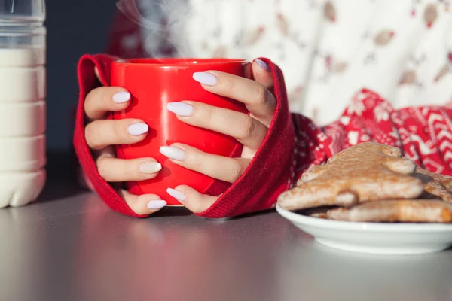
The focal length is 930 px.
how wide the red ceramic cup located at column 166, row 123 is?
9.4 centimetres.
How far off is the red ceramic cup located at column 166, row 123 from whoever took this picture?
64.3 centimetres.
